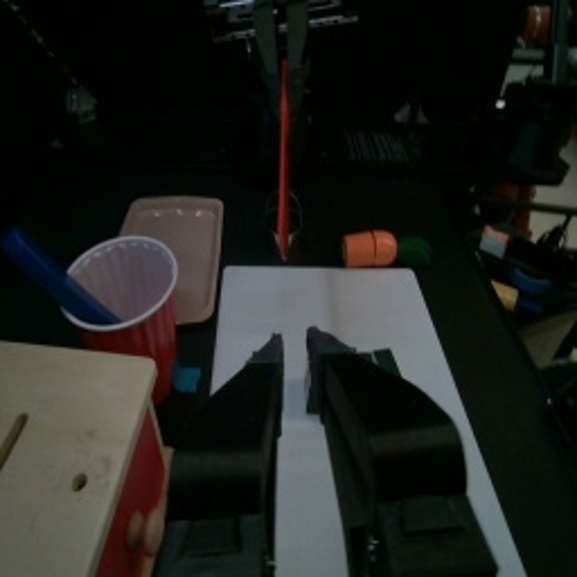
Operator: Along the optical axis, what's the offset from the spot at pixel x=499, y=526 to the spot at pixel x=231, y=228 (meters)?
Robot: About 0.286 meters.
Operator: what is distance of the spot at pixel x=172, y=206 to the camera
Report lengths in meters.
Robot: About 0.625 meters.
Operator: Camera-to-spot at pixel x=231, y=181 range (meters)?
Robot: About 0.716 meters.
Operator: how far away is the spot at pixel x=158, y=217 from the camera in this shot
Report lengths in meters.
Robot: About 0.608 meters.
